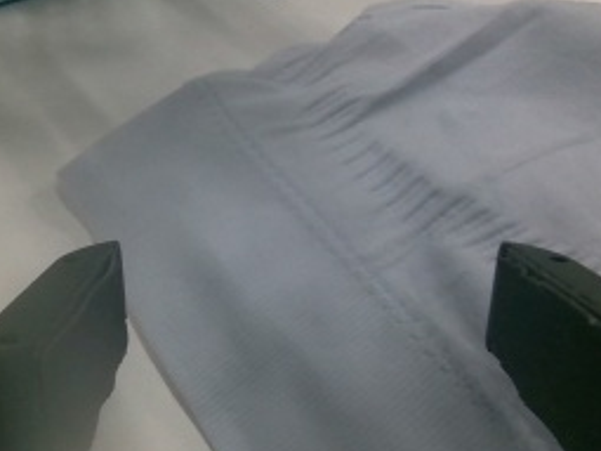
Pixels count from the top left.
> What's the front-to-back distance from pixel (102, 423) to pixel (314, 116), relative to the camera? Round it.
~5 cm
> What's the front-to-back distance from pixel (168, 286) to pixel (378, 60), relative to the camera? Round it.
~3 cm
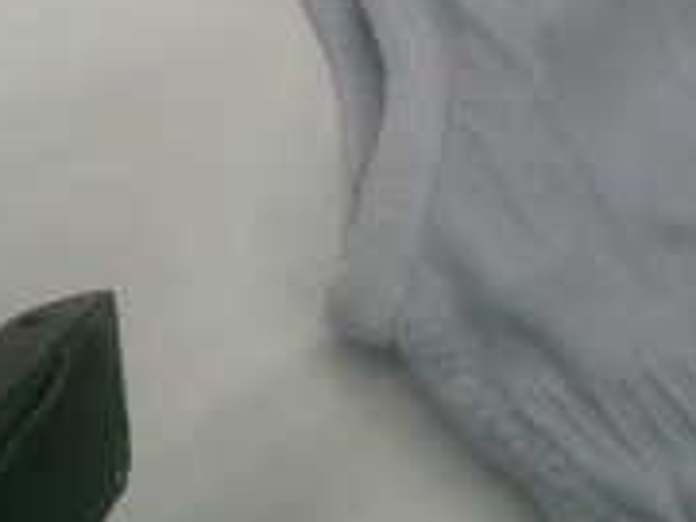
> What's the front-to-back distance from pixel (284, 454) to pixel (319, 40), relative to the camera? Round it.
~5 cm
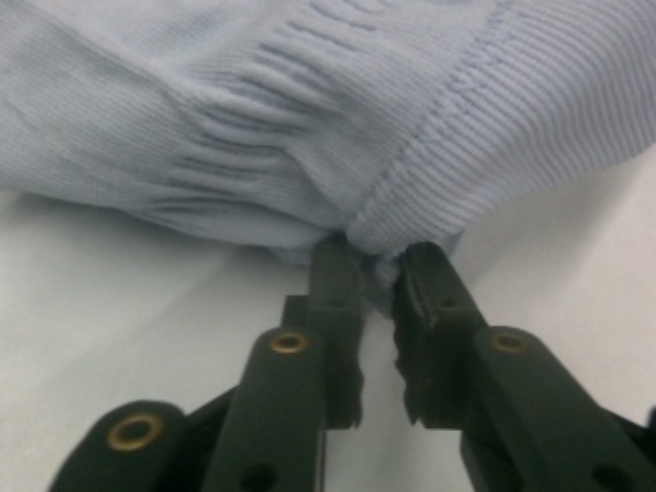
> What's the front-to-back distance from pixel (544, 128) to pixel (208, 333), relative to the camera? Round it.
~3 cm
